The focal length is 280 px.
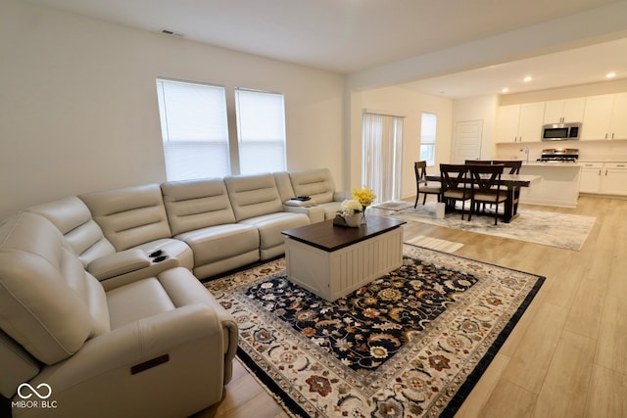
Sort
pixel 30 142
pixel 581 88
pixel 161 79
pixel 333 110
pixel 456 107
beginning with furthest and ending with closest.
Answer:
pixel 456 107 > pixel 581 88 > pixel 333 110 > pixel 161 79 > pixel 30 142

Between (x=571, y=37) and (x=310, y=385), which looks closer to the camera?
(x=310, y=385)

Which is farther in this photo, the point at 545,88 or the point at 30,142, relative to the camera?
the point at 545,88

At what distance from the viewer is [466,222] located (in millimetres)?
4891

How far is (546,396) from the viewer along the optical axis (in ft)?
4.96

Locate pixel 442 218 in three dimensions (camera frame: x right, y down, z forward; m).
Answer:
(2.33, 0.18, 5.15)

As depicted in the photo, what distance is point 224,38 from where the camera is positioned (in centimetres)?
341

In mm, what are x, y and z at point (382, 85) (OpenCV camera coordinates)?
(1191, -2129, 4902)

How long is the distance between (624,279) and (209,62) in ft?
16.7

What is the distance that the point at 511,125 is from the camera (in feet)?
24.9

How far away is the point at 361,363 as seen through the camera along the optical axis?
176cm

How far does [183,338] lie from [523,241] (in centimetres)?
433

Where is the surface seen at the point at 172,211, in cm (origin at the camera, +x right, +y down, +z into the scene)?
(-153, 3, 308)

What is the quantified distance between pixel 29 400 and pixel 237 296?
1635mm

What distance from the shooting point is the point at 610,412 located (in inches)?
56.0

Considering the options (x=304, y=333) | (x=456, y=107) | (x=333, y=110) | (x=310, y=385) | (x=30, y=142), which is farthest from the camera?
(x=456, y=107)

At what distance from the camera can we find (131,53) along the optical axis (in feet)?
10.0

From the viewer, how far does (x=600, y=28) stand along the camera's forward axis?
285 centimetres

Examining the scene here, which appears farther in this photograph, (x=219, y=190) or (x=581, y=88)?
(x=581, y=88)

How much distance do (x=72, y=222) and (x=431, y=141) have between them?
788 cm

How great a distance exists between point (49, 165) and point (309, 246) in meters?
2.58

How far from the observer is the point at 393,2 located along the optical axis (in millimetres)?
2664

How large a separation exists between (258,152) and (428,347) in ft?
11.0
